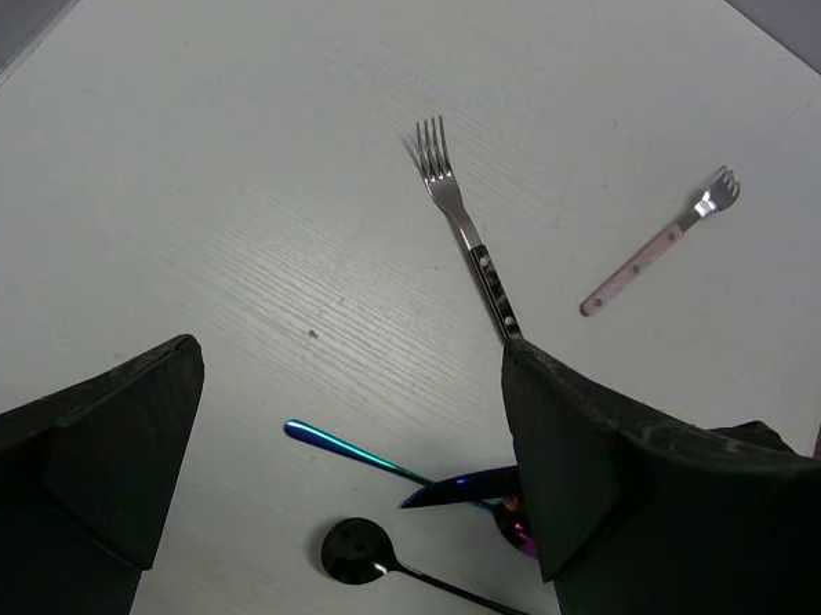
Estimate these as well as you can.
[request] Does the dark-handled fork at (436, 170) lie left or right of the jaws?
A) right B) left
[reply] A
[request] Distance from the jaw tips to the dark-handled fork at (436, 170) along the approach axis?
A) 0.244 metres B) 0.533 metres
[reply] A
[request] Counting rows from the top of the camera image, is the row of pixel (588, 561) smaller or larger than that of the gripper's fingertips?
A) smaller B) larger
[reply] B
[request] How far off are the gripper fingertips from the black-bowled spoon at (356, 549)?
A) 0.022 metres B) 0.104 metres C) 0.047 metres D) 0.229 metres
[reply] D
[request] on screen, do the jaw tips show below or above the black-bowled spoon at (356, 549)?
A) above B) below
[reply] A
